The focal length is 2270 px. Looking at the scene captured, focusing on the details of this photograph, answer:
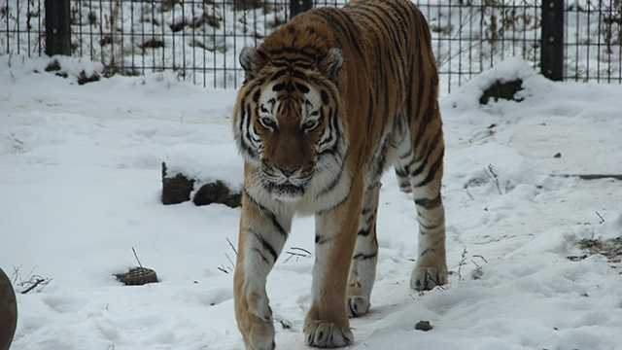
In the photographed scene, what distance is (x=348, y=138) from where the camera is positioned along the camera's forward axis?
28.9 feet

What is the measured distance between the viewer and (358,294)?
33.0ft

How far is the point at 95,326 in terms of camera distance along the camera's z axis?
938 centimetres

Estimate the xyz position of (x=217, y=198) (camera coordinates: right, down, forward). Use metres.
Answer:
(-0.58, 0.15, 13.95)

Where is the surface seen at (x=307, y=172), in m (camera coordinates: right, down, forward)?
(-0.01, -0.01, 8.29)

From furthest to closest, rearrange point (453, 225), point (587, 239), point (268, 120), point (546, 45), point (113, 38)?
point (113, 38), point (546, 45), point (453, 225), point (587, 239), point (268, 120)

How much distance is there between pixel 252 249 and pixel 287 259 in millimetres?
3443

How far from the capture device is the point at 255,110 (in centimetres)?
852

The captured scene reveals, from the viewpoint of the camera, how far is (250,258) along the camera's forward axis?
8.58 meters

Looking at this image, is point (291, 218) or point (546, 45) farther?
point (546, 45)

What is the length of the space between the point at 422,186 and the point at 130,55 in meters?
12.3

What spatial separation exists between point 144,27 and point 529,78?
23.5 feet

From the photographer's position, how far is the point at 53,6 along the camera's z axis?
20078 millimetres

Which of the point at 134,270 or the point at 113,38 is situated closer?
the point at 134,270

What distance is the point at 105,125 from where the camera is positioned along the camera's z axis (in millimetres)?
17844

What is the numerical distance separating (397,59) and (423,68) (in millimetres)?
598

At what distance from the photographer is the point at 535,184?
14.6m

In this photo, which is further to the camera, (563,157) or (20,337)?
(563,157)

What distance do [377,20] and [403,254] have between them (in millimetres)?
2011

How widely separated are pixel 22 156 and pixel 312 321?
741 centimetres

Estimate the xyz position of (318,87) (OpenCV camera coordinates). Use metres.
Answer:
(0.03, -0.33, 8.59)

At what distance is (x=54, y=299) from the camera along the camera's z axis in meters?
10.2

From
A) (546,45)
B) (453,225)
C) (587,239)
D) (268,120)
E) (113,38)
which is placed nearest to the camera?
(268,120)
